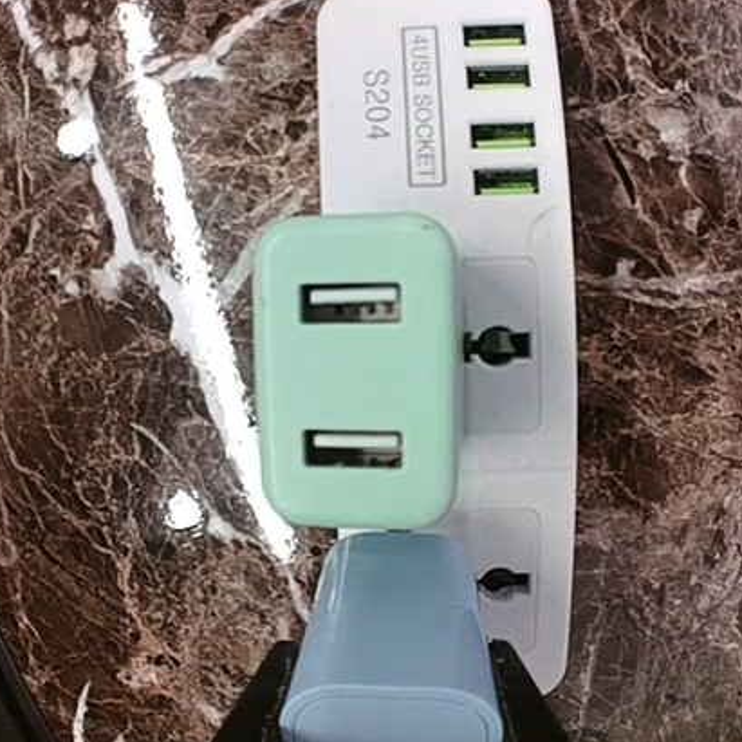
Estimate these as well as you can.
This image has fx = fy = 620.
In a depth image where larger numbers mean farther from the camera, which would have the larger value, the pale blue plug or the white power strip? the white power strip
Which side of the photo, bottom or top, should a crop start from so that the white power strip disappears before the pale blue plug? top
